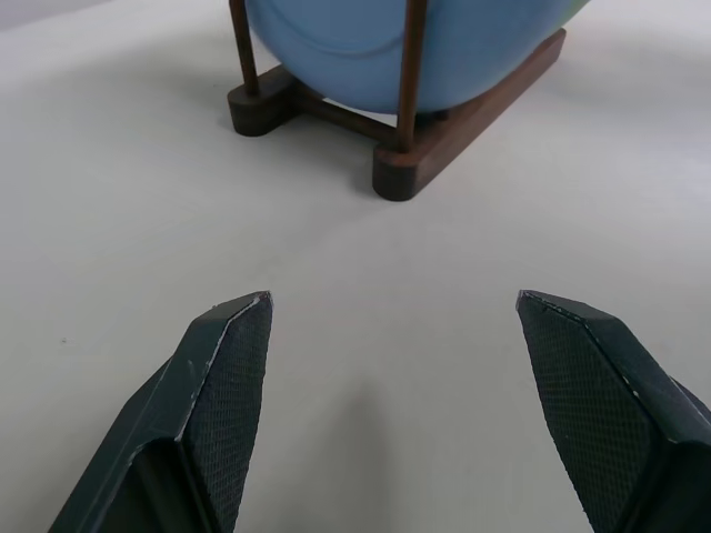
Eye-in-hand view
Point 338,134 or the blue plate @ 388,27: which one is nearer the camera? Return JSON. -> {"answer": "blue plate @ 388,27"}
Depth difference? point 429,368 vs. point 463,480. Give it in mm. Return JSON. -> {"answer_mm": 24}
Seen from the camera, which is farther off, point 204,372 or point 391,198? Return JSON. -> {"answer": "point 391,198"}
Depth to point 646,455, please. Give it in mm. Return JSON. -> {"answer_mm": 60}
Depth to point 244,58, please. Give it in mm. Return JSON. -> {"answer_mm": 216}
